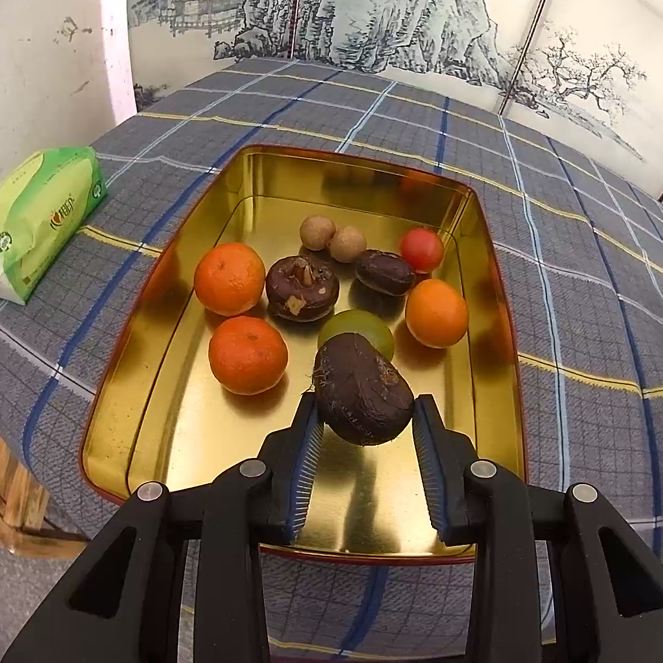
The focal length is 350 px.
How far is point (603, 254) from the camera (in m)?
0.319
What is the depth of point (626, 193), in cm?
48.9
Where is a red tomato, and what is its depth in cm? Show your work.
Location: (422, 249)
Edges: (407, 231), (438, 266)
Size in pixels = √((438 - 407)² + (266 - 231)²) = 47 px
Actual size ≈ 3.1 cm
Depth = focal length · actual size / size in pixels = 350 · 3.1 / 47 = 23.1 cm
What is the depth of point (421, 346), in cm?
20.4
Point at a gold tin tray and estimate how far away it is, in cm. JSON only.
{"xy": [171, 421], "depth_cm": 14.8}
